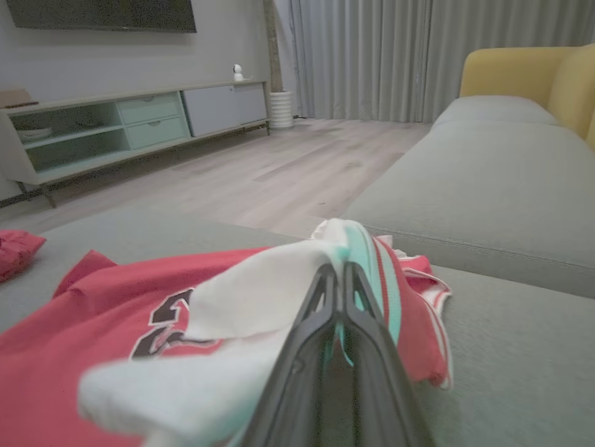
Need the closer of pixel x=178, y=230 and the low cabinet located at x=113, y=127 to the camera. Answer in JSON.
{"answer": "pixel x=178, y=230"}
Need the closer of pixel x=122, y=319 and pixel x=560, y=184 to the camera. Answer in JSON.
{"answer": "pixel x=122, y=319"}
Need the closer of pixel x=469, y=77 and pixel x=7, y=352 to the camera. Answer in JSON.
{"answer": "pixel x=7, y=352"}
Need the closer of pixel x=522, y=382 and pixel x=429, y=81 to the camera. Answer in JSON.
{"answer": "pixel x=522, y=382"}
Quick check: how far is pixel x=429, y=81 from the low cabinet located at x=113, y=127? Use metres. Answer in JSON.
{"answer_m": 2.831}
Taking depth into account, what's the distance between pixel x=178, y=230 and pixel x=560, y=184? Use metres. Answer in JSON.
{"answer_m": 0.694}
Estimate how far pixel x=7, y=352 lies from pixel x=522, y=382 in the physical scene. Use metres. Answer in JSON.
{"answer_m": 0.397}
